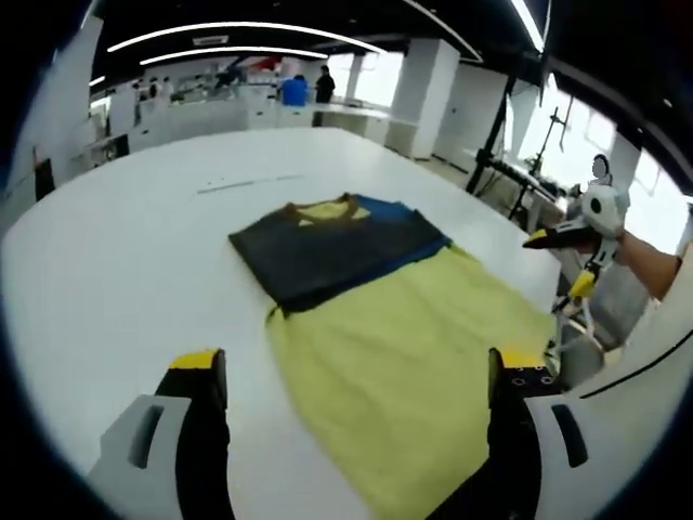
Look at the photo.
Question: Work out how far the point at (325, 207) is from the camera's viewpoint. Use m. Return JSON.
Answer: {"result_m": 0.393}

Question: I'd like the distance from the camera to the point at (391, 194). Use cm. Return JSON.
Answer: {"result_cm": 51.7}

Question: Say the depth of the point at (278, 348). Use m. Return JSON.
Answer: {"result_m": 0.189}

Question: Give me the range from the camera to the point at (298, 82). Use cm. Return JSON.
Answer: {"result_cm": 200.1}

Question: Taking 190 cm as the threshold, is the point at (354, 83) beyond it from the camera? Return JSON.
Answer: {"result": true}

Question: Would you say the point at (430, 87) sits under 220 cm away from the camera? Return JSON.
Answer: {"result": false}

